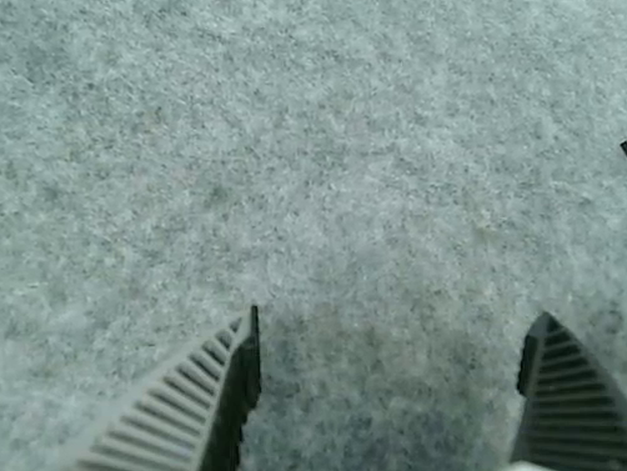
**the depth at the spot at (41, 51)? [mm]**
174 mm

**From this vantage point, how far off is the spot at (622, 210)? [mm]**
246 mm

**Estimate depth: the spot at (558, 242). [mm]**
225 mm

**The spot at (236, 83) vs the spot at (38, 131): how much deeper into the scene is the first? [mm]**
31 mm

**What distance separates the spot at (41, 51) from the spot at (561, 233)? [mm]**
200 mm

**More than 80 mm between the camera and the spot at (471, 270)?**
yep

